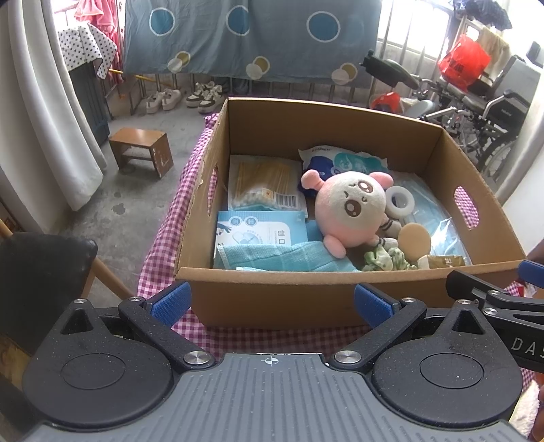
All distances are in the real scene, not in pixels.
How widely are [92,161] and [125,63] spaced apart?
1005 mm

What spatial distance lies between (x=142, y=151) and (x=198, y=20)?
96.3 cm

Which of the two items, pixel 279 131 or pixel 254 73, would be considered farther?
pixel 254 73

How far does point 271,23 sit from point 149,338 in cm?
169.3

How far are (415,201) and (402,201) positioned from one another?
39 millimetres

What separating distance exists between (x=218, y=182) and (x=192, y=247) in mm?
129

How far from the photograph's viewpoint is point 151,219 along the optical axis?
915mm

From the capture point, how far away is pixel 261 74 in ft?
4.911

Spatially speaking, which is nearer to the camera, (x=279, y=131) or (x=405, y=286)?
(x=405, y=286)

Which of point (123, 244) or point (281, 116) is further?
point (123, 244)

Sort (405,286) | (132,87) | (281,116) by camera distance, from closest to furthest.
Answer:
1. (405,286)
2. (281,116)
3. (132,87)

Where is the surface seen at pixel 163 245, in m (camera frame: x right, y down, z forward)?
(-0.132, 0.026, 0.289)

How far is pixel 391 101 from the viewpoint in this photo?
1.209 m

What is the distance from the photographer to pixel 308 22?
1183 mm

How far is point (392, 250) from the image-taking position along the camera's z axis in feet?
0.933

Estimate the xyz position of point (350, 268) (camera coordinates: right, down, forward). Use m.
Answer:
(0.086, 0.049, 0.274)

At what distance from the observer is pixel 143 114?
4.873 ft

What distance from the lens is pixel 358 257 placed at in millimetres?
286

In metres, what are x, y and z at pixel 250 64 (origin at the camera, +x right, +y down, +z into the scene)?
(-0.149, -1.041, 1.442)

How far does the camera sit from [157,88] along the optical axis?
5.210 ft

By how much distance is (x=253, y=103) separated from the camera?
0.356 meters

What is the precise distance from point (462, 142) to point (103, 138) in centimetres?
191.1

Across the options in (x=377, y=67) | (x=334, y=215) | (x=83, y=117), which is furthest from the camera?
(x=377, y=67)
